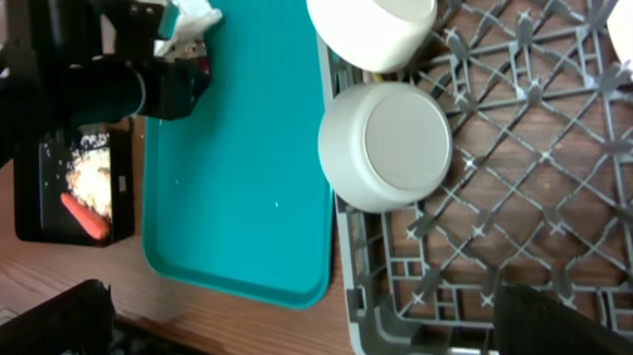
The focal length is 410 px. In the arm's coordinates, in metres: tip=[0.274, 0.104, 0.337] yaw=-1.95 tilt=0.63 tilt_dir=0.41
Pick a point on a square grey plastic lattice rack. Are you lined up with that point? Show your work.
Square grey plastic lattice rack: pixel (578, 159)
Going straight down, the gripper lands at: (463, 190)
Offset right in the picture ≈ 0.094 m
Offset up in the picture ≈ 0.031 m
Picture right, in the arm's axes = (cos(yaw), sin(yaw)) = (cos(-1.95), sin(-1.95)) = (-0.370, -0.929)
Picture up, in the arm's axes = (-sin(yaw), cos(yaw)) = (0.929, -0.370)
Move = offset right × picture right + offset up × picture up = 0.094 × (-0.370, -0.929) + 0.031 × (0.929, -0.370) = (-0.006, -0.099) m
Goal = tip + move = (0.274, 0.104) + (-0.006, -0.099) = (0.268, 0.005) m
Distance to move = √((-0.006)² + (-0.099)²) = 0.099 m
Lined up (within 0.02 m)? 0.099 ≥ 0.02, so no
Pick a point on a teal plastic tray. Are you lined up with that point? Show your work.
Teal plastic tray: pixel (237, 193)
Going straight down, the gripper lands at: (463, 190)
Offset right in the picture ≈ -0.277 m
Offset up in the picture ≈ -0.018 m
Picture right, in the arm's axes = (cos(yaw), sin(yaw)) = (cos(-1.95), sin(-1.95)) = (-0.370, -0.929)
Picture up, in the arm's axes = (-sin(yaw), cos(yaw)) = (0.929, -0.370)
Move = offset right × picture right + offset up × picture up = -0.277 × (-0.370, -0.929) + (-0.018) × (0.929, -0.370) = (0.086, 0.264) m
Goal = tip + move = (0.274, 0.104) + (0.086, 0.264) = (0.360, 0.368) m
Distance to move = √(0.086² + 0.264²) = 0.278 m
Lined up (within 0.02 m)? 0.278 ≥ 0.02, so no
